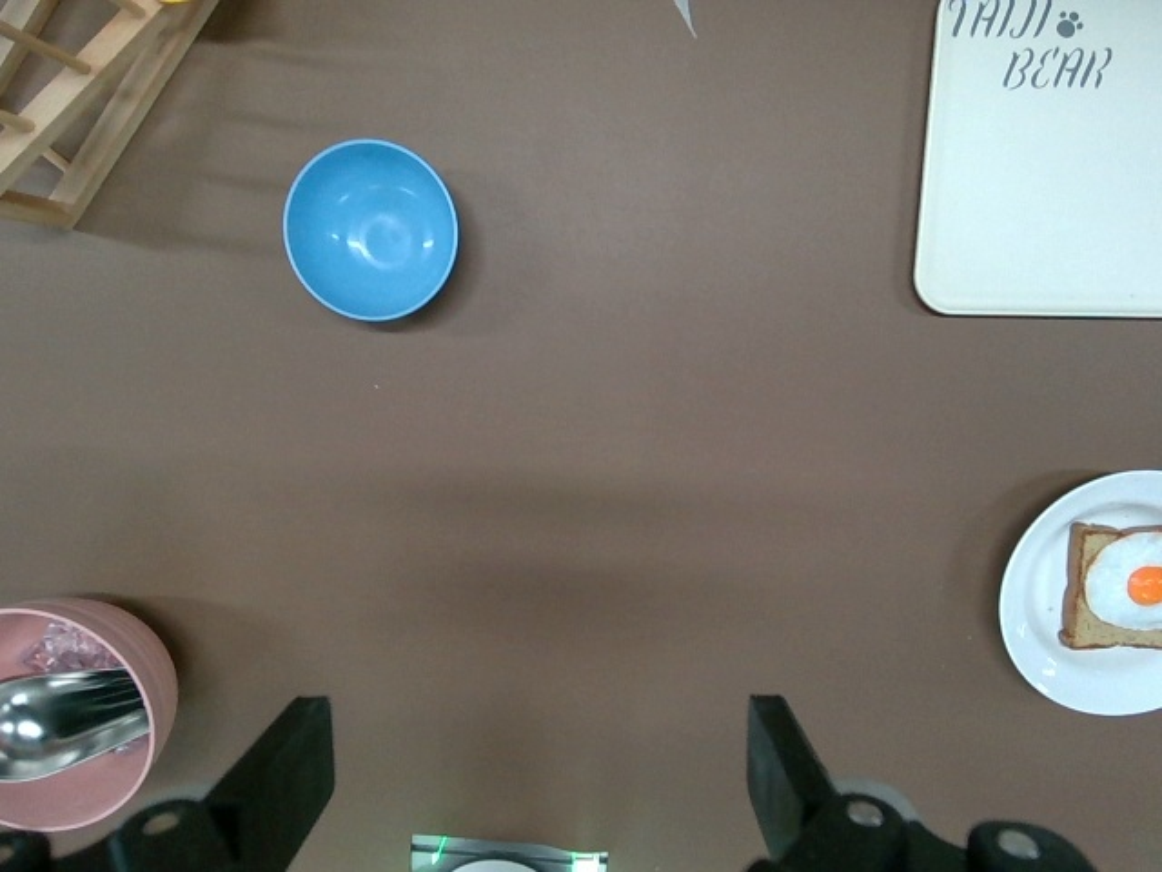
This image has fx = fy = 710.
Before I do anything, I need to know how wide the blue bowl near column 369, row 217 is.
13.1 centimeters
